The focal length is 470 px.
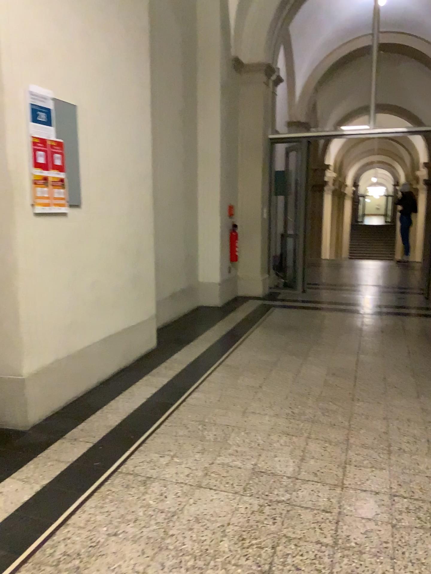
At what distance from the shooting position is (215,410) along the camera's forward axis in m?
2.88

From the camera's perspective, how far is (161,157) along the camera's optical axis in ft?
14.2

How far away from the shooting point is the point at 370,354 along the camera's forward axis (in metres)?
3.94

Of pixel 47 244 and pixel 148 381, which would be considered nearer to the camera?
pixel 47 244

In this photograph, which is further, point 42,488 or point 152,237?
point 152,237

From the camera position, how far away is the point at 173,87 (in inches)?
194

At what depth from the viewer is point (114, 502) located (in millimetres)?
1958

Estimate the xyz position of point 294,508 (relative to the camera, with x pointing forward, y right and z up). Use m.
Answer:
(1.92, 0.32, -0.93)

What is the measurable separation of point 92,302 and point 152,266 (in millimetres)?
936

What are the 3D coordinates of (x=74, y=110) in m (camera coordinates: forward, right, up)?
(2.86, -0.85, 1.03)

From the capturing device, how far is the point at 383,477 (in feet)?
7.07

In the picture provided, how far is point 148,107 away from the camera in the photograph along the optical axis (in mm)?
3824

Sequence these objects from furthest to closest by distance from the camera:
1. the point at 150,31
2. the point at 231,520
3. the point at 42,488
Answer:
the point at 150,31 → the point at 42,488 → the point at 231,520

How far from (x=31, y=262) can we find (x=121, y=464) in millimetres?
1180

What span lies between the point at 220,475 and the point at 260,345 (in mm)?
2084

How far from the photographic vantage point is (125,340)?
12.0 feet

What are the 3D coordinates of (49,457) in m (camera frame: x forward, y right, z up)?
(2.30, -0.80, -0.86)

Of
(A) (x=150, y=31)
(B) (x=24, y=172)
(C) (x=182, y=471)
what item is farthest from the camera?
(A) (x=150, y=31)

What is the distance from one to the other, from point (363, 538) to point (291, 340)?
8.52 feet

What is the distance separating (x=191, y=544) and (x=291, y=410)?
129 cm

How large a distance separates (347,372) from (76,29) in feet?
9.65

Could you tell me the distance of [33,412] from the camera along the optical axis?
2.69 m

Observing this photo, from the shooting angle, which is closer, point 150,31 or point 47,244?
point 47,244
